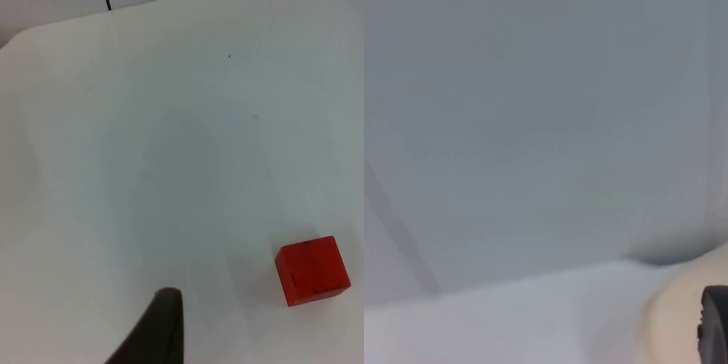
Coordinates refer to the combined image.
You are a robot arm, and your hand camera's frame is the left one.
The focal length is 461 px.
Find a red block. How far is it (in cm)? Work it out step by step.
Location: (311, 270)
Endpoints: (280, 278), (344, 262)
Size in pixels = √((344 - 280)² + (278 - 262)²) = 66 px
Physical size ≈ 6.3 cm
Distance = focal length × physical size / size in pixels = 461 × 6.3 / 66 = 44.0 cm
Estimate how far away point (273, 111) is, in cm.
53.9
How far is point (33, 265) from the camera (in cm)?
47.1
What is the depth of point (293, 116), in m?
0.536
